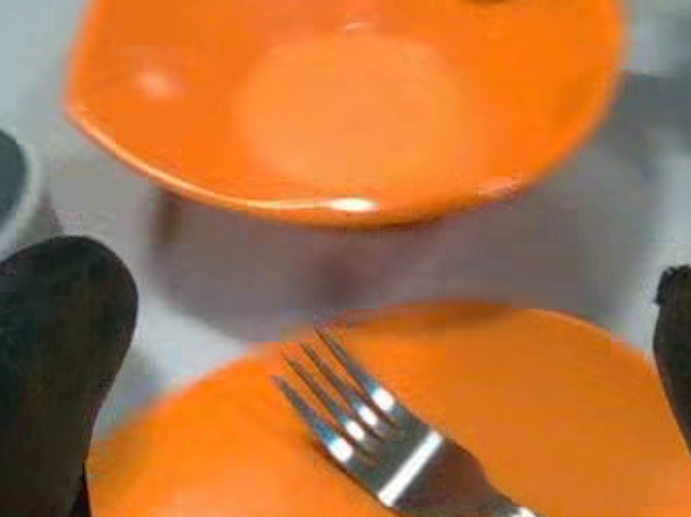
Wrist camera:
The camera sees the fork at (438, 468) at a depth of 24.0 centimeters.
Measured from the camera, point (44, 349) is 7.5 centimeters away.
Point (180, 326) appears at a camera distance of 30.3 centimeters.
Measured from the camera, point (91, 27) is 32.0 centimeters away.
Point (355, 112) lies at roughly 35.4 centimeters from the camera.
